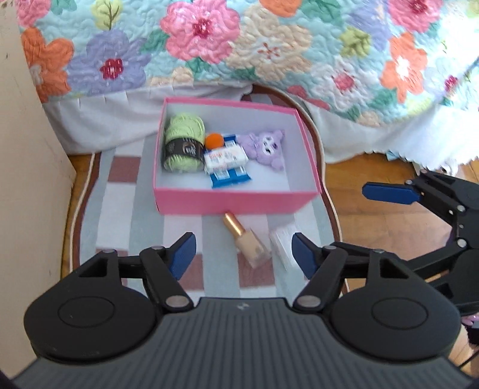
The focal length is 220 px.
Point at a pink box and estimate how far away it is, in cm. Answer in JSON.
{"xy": [271, 192], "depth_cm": 35.4}
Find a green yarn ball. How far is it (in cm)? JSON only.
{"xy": [183, 124], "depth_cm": 41.7}
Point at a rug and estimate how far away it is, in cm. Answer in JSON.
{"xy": [122, 219], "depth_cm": 37.2}
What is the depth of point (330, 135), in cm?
50.7
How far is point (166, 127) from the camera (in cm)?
43.6
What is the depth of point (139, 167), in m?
0.436
